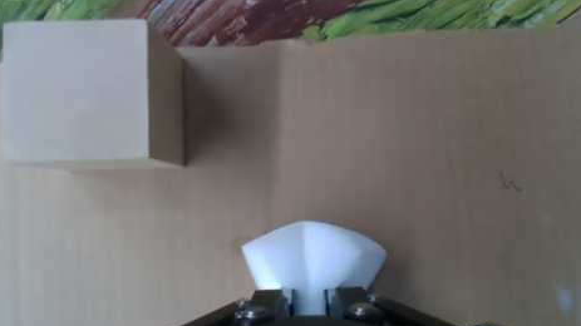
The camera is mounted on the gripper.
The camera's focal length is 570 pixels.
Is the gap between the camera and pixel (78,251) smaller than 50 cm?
Yes
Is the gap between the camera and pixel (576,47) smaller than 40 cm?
Yes
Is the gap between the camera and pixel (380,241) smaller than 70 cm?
Yes
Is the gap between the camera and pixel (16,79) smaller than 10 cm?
No
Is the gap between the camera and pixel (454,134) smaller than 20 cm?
No
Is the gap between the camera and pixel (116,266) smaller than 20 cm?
No
